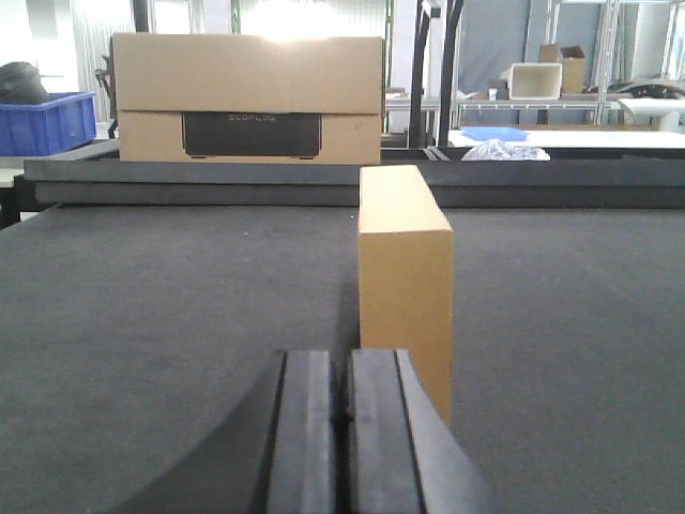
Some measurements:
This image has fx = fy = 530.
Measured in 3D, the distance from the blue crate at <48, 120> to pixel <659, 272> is 160 centimetres.
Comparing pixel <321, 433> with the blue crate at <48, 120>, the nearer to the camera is pixel <321, 433>.
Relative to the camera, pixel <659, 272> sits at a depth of 65 centimetres.
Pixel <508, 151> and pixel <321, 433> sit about 172 centimetres from each other.
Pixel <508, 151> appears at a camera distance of 169 centimetres.
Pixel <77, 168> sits 94 centimetres from the camera.
